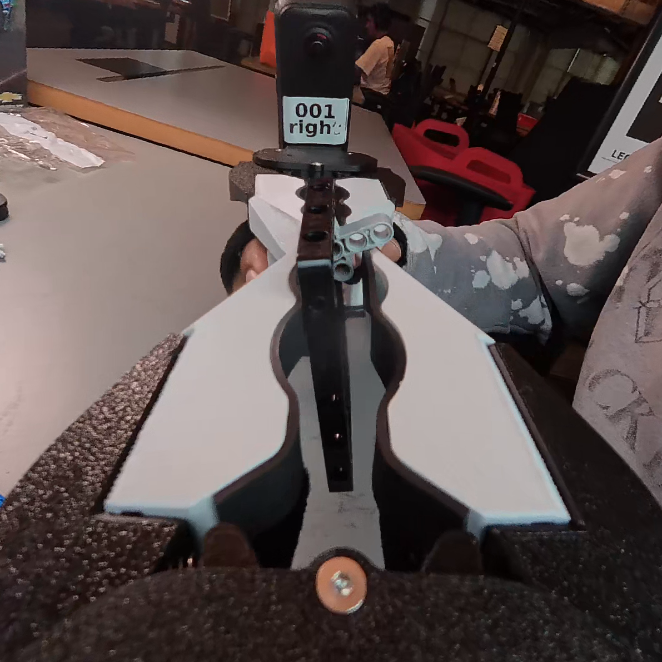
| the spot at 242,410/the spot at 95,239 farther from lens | the spot at 95,239 |
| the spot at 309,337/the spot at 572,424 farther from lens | the spot at 309,337 |
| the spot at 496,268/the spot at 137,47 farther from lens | the spot at 137,47 |
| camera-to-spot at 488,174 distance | 1048 millimeters |
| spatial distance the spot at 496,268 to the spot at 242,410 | 361 millimeters |
